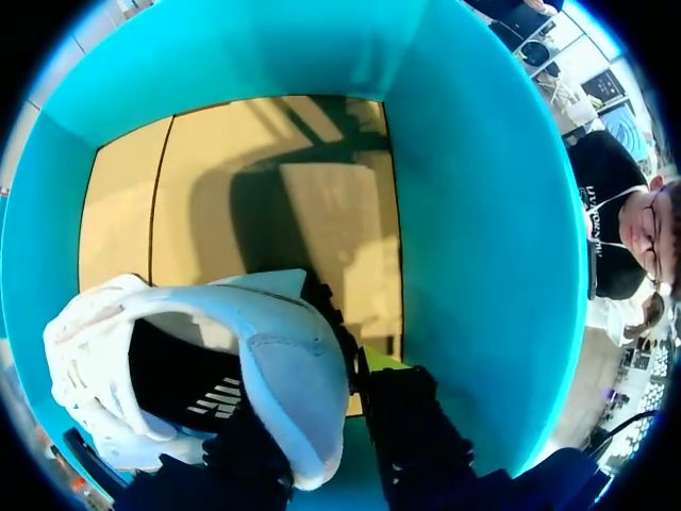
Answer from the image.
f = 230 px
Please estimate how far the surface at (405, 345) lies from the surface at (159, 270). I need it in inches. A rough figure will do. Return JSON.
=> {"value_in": 8}
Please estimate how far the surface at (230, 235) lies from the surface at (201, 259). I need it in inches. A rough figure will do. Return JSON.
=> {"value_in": 1}
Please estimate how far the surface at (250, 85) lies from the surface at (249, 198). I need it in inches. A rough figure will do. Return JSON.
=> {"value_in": 4}
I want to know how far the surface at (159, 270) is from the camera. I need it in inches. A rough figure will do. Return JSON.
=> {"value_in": 6}
